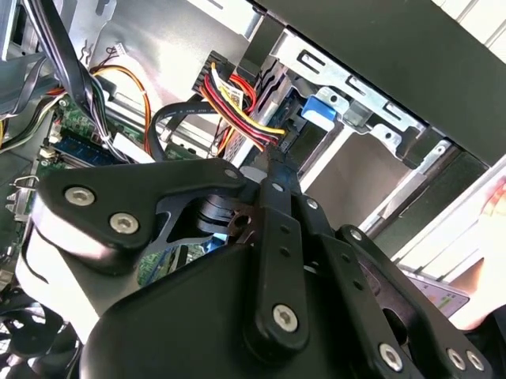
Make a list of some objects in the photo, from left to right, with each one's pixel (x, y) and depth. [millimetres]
- black cable: [31, 81], 208 mm
- black cooling fan: [35, 340], 315 mm
- black cable: [54, 39], 162 mm
- green circuit board: [68, 116], 297 mm
- metal drive bracket: [91, 16], 216 mm
- black cable: [174, 122], 254 mm
- black cable: [175, 110], 186 mm
- multicolored wire bundle: [213, 89], 163 mm
- metal drive bracket: [292, 51], 129 mm
- blue plastic latch: [315, 110], 148 mm

